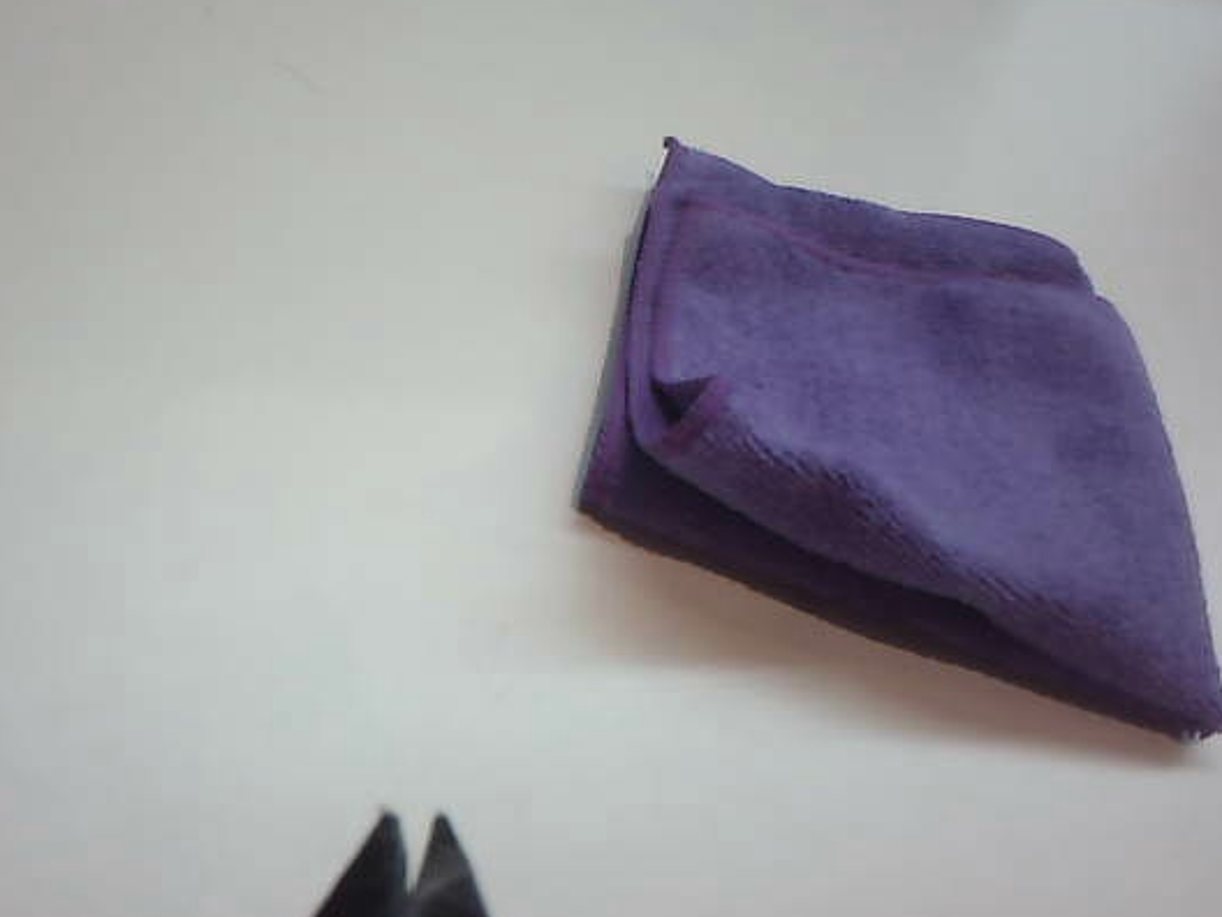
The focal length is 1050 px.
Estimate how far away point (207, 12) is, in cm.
35.5
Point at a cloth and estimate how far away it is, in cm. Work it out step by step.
Location: (913, 436)
Edges: (617, 324), (1188, 513)
Span in the image = √((1188 − 617)² + (513 − 324)²) = 601 px
True span ≈ 14.9 cm
Distance = focal length × true span / span in the image = 1050 × 14.9 / 601 = 26.0 cm
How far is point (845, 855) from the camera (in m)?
0.203
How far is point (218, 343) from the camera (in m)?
0.256
